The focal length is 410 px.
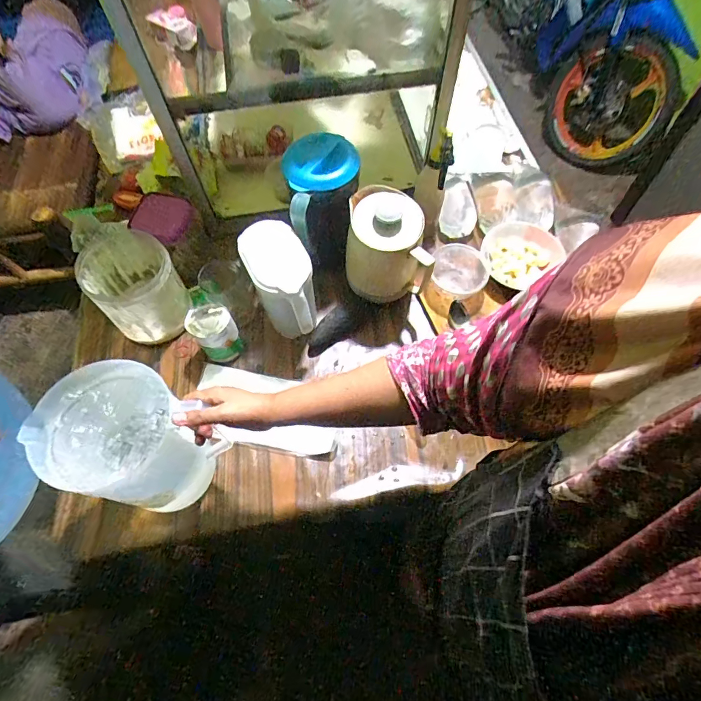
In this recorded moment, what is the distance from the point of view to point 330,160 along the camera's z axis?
2.137 ft

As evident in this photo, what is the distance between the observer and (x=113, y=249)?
737 millimetres

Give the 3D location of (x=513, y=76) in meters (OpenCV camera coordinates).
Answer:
(0.718, -1.207, 1.823)

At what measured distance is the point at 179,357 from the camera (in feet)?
2.54

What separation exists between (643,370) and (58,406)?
1.928 feet

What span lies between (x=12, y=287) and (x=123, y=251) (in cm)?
111.2

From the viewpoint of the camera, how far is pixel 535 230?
0.82 m

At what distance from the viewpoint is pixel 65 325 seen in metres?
1.69

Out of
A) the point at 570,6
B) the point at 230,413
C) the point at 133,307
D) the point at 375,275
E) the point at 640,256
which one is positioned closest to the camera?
the point at 640,256

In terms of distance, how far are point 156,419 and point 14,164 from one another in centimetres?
166.7

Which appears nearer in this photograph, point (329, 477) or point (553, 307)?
point (553, 307)

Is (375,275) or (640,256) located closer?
(640,256)

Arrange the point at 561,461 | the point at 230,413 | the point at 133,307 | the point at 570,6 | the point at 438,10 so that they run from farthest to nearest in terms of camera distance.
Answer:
the point at 570,6 → the point at 133,307 → the point at 438,10 → the point at 230,413 → the point at 561,461

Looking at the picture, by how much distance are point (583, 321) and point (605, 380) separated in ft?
0.11

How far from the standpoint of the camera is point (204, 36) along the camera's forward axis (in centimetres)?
105.0

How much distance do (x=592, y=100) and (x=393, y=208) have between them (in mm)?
1438

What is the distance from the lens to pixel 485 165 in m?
1.04

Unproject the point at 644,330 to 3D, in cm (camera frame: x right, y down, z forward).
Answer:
(14.3, -1.0, 20.1)

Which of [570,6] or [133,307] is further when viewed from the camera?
[570,6]

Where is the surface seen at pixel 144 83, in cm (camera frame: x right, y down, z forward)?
(-29.1, -37.7, 58.6)

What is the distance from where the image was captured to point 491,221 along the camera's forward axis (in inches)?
33.16

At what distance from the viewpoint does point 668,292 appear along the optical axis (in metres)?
0.19

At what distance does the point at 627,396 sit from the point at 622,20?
67.50 inches
